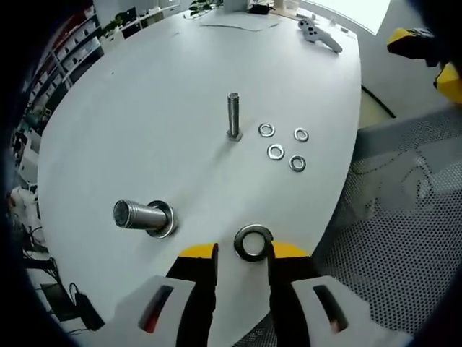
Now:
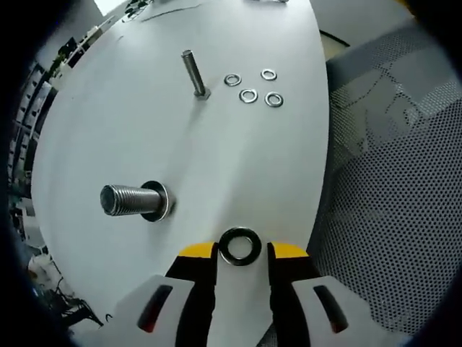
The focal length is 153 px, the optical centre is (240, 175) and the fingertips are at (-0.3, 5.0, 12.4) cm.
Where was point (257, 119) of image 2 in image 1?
[276, 177]
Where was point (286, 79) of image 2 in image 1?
[316, 144]
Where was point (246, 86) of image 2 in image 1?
[276, 141]
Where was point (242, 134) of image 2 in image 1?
[257, 188]
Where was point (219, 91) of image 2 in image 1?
[250, 137]
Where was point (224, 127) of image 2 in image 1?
[243, 176]
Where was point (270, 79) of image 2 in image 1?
[300, 140]
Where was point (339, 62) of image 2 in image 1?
[369, 134]
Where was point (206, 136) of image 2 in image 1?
[224, 179]
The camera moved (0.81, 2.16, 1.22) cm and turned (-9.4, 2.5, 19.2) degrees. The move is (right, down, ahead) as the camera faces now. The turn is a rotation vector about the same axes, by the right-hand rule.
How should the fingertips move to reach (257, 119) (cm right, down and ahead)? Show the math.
Match in image 1: (276, 177)
Lens distortion: too large to triangulate
Depth by eye ≈ 13.9 cm
Right of the camera ≈ 1.6 cm
Down from the camera ≈ -5.4 cm
From the fingertips = (right, down, depth) - fingertips = (1.6, -5.4, 13.9) - (-0.3, 5.0, 12.4) = (1.9, -10.4, 1.5) cm
Between the fingers? no
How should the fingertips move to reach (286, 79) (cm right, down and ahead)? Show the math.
Match in image 1: (316, 144)
Lens distortion: too large to triangulate
Depth by eye ≈ 14.8 cm
Right of the camera ≈ 5.4 cm
Down from the camera ≈ -11.2 cm
From the fingertips = (right, down, depth) - fingertips = (5.4, -11.2, 14.8) - (-0.3, 5.0, 12.4) = (5.7, -16.2, 2.4) cm
Between the fingers? no
